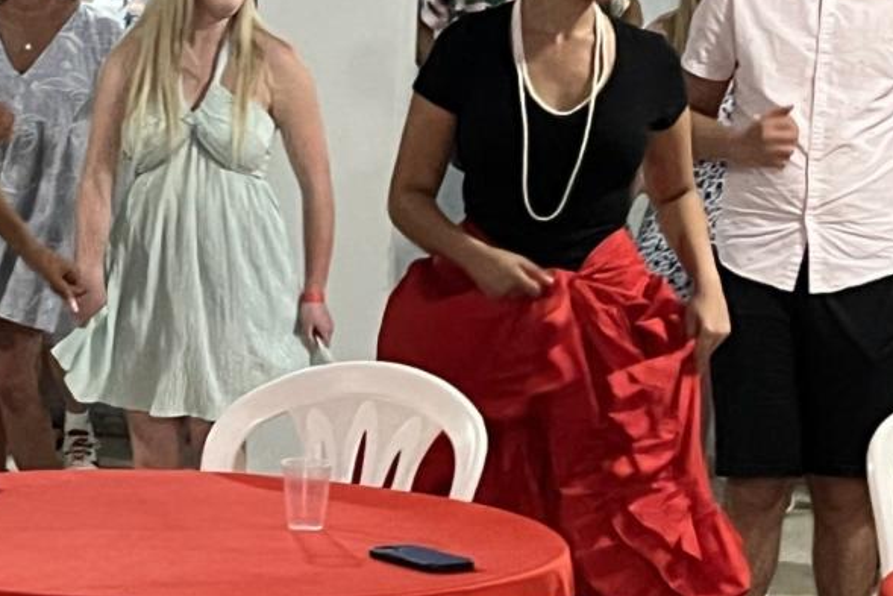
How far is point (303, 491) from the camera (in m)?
3.451
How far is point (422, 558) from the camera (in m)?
3.220
